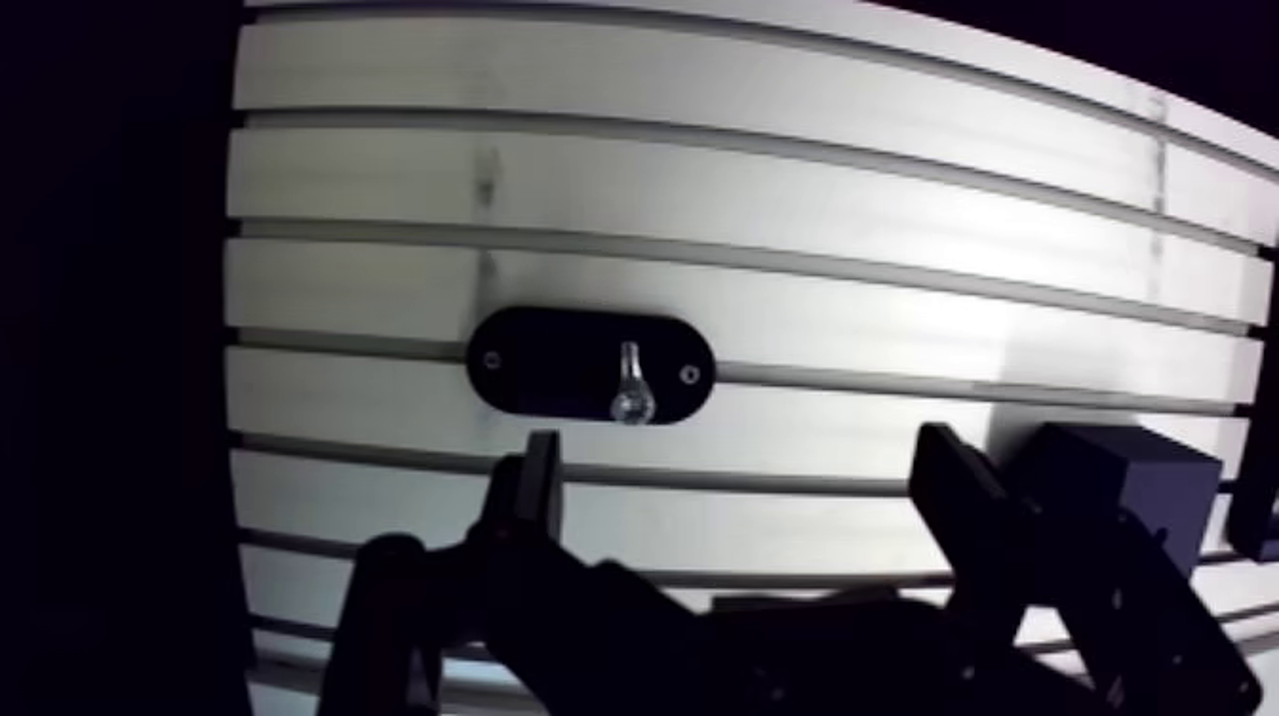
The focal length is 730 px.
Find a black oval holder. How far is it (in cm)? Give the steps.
Pixel: (543, 351)
Endpoints: (466, 356), (715, 375)
Size in the image = sqrt((715 - 466)**2 + (375 - 356)**2) = 250 px
Actual size ~ 10.4 cm
Distance = focal length * actual size / size in the image = 730 * 10.4 / 250 = 30.4 cm
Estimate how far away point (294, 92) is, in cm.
28.7
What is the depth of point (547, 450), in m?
0.156
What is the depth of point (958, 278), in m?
0.316
